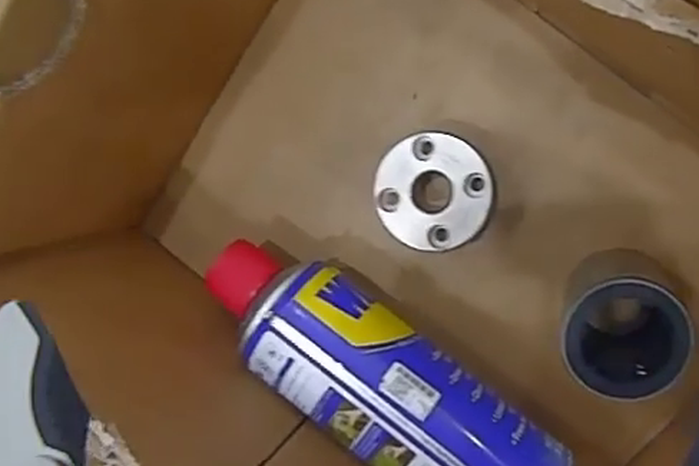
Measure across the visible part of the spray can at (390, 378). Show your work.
Real span ≈ 6.6 cm
Edge pixels: (340, 442), (423, 338)
Span in the image = √((423 − 340)² + (442 − 338)²) = 133 px
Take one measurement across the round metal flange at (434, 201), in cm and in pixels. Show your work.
Real span ≈ 6.0 cm
Edge pixels: (434, 131), (434, 251)
Span in the image = 251 − 131 = 120 px
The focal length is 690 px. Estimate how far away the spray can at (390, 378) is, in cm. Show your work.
Depth = focal length × real span / span in the image = 690 × 6.6 / 133 = 34.2 cm
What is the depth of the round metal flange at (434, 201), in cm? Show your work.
Depth = focal length × real span / span in the image = 690 × 6.0 / 120 = 34.5 cm
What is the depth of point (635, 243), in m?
0.348
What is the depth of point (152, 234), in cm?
41.0
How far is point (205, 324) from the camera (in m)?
0.377
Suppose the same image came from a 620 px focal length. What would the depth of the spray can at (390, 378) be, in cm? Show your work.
Depth = focal length × real span / span in the image = 620 × 6.6 / 133 = 30.8 cm
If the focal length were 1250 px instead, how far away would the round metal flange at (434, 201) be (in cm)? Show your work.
Depth = focal length × real span / span in the image = 1250 × 6.0 / 120 = 62.5 cm
